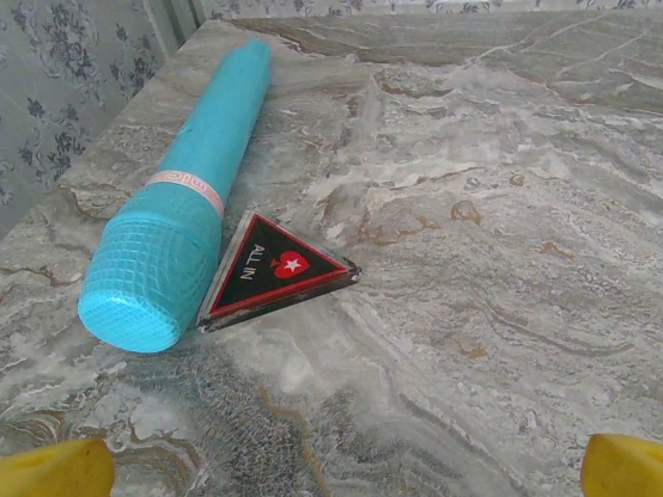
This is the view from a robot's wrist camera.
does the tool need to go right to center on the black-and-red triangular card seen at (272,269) no
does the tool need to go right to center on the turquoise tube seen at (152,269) no
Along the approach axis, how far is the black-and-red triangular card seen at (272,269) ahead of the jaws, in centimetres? Roughly 11.4 centimetres.
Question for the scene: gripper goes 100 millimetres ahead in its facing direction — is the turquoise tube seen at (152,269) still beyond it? no
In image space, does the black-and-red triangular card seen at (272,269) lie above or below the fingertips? Above.
